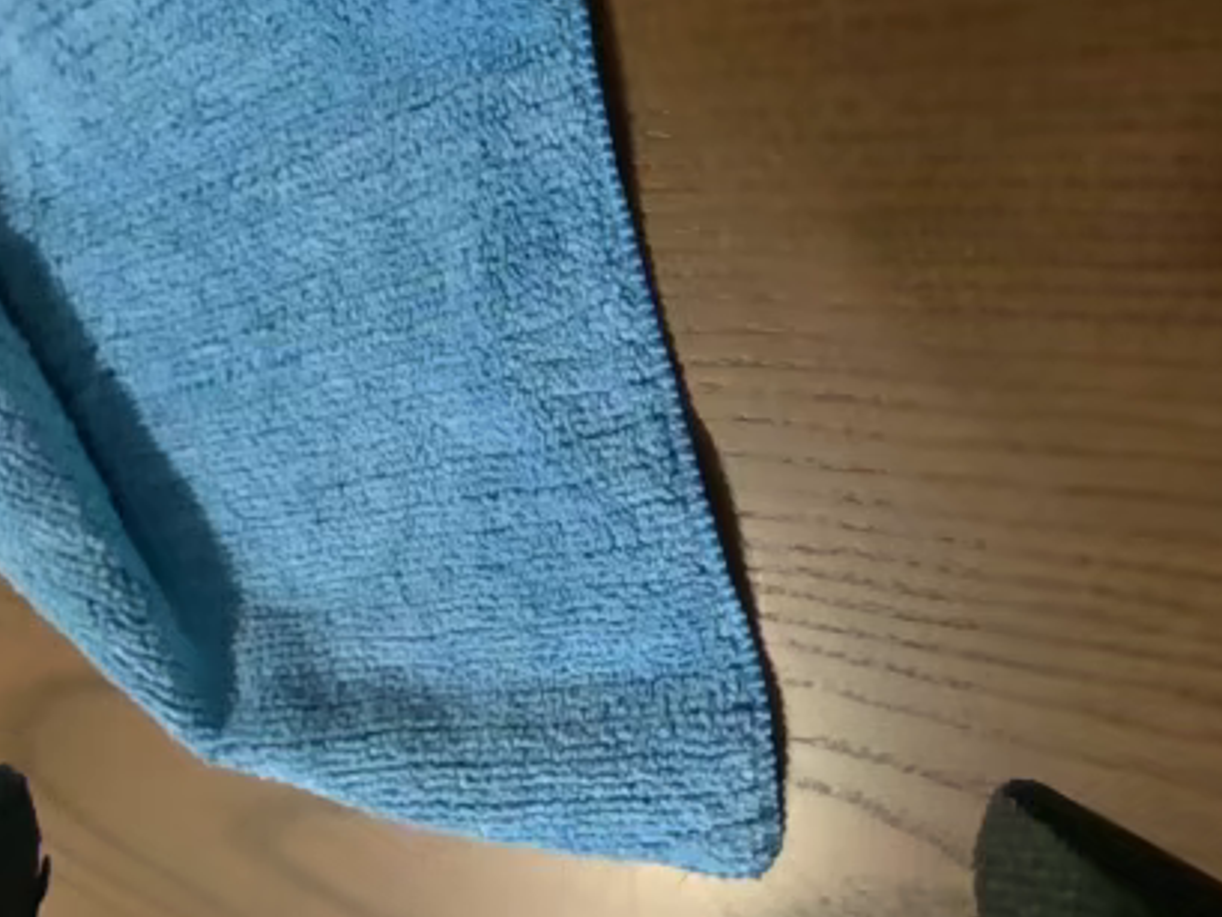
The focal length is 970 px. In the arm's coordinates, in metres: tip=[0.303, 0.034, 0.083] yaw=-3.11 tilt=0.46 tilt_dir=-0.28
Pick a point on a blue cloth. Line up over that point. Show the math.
Blue cloth: pixel (171, 228)
Where the gripper would land: (723, 557)
Gap right in the image ≈ -0.126 m
Gap up in the image ≈ 0.057 m
Image right, in the arm's axes = (cos(yaw), sin(yaw)) = (cos(-3.11), sin(-3.11)) = (-1.000, -0.032)
Image up, in the arm's axes = (-sin(yaw), cos(yaw)) = (0.032, -1.000)
Move = gap right × image right + gap up × image up = -0.126 × (-1.000, -0.032) + 0.057 × (0.032, -1.000) = (0.128, -0.053) m
Goal = tip + move = (0.303, 0.034) + (0.128, -0.053) = (0.431, -0.019) m
Distance to move = √(0.128² + (-0.053)²) = 0.139 m
Already lined up (within 0.02 m)? 0.139 ≥ 0.02, so no
